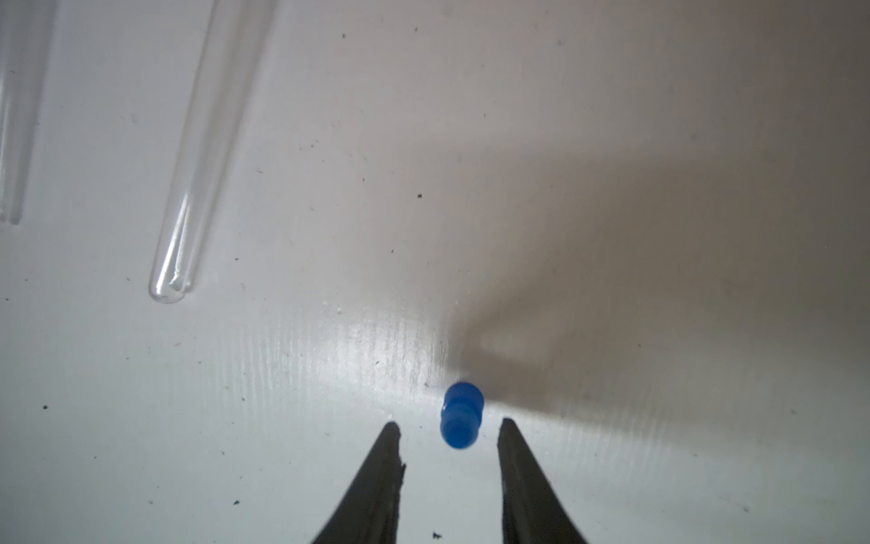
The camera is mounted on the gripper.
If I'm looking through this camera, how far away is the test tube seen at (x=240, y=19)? 0.121 meters
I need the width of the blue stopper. 0.015 meters
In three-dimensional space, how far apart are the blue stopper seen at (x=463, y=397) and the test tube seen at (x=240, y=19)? 0.165 meters
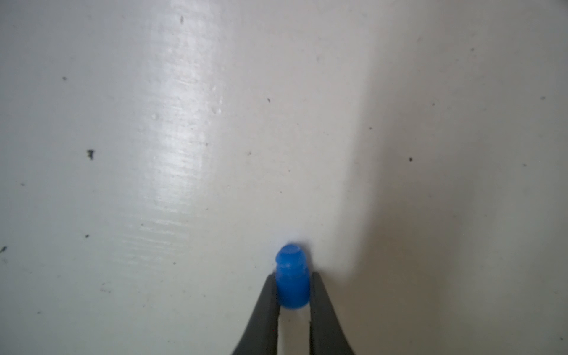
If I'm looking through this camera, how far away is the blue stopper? 0.085 meters
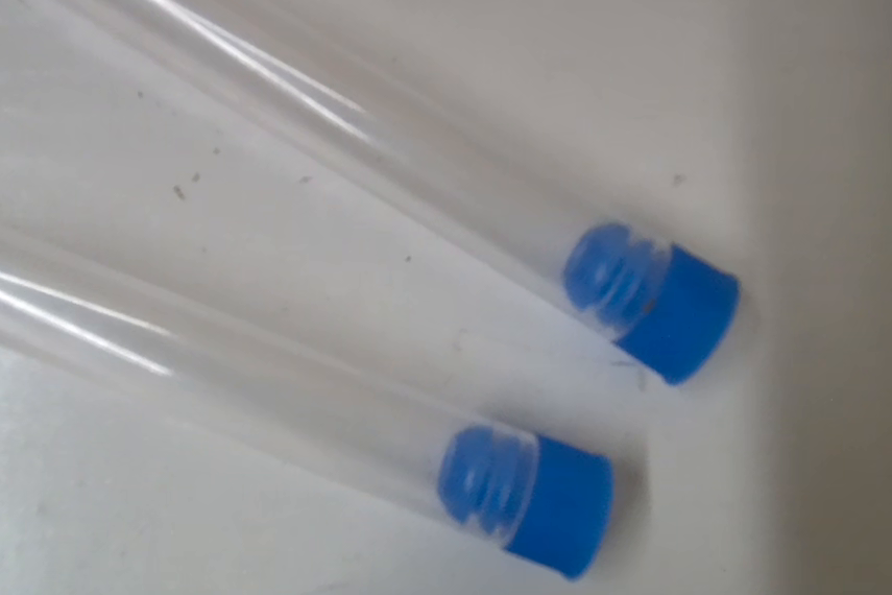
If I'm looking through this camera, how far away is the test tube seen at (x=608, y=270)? 0.098 meters
